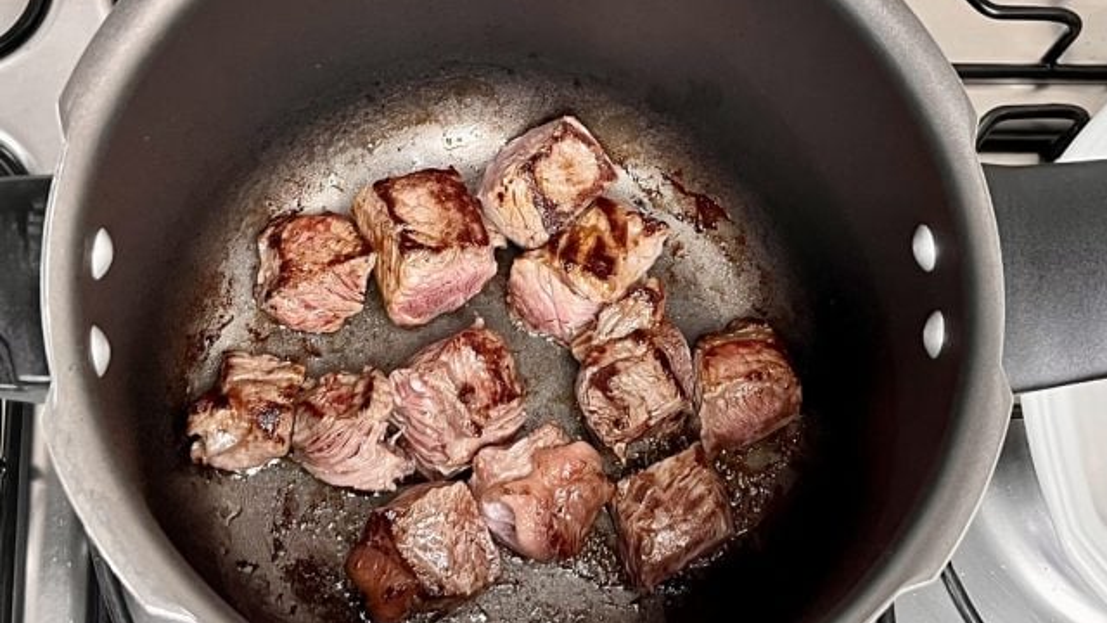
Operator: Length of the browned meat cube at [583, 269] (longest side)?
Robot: 47 millimeters
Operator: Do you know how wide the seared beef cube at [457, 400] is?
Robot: 35 millimeters
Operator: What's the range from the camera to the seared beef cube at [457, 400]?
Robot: 452 millimeters
